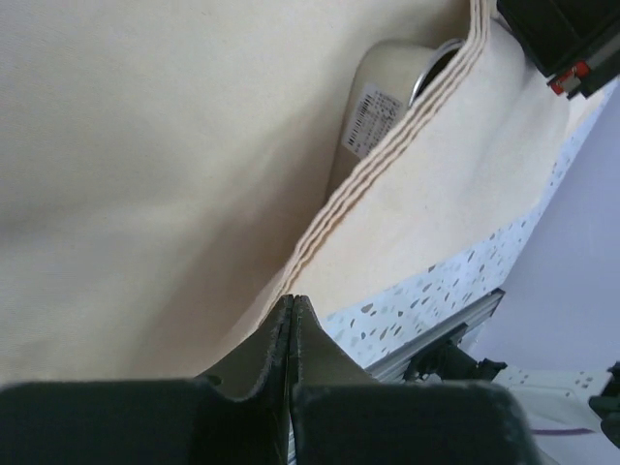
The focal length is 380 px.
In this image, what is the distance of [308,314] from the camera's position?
4.64 inches

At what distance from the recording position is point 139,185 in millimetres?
159

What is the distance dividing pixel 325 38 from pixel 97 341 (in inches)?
7.38

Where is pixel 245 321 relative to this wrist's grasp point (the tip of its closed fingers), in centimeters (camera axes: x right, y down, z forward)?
(-4.0, 3.4, 10.9)

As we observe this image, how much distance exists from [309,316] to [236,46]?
0.385ft

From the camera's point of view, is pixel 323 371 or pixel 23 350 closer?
pixel 323 371

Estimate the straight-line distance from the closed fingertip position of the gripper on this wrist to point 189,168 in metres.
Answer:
0.08

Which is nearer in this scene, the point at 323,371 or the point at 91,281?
the point at 323,371

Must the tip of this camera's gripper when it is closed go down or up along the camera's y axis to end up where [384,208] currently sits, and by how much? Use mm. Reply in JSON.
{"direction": "up", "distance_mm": 39}

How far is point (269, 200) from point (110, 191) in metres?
0.09

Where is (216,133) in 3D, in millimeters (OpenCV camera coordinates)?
(-46, -47, 172)

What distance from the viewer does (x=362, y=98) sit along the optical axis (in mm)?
210

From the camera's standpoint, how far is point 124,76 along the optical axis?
0.447 ft

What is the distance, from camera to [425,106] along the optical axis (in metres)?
0.18

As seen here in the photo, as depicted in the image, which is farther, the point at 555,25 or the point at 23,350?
the point at 555,25

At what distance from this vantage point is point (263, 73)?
0.568 feet

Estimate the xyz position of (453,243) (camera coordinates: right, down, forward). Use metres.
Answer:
(0.116, 0.007, 0.318)

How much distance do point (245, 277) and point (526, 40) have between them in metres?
0.23

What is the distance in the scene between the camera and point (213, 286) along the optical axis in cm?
22.0

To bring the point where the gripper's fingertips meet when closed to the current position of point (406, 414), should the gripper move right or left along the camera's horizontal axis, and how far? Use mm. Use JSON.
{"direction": "right", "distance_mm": 16}

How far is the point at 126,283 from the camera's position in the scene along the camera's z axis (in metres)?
0.18

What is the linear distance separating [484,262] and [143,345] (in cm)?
57.4

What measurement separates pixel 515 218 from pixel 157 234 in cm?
37.4

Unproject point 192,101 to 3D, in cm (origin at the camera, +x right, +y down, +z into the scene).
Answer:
(-5.2, -5.6, 15.7)

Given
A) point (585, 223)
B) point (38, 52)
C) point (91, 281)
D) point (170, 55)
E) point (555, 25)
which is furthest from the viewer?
point (585, 223)

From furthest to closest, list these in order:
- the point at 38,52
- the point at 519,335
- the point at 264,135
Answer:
the point at 519,335 → the point at 264,135 → the point at 38,52

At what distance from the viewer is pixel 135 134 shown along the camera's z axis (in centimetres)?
14.9
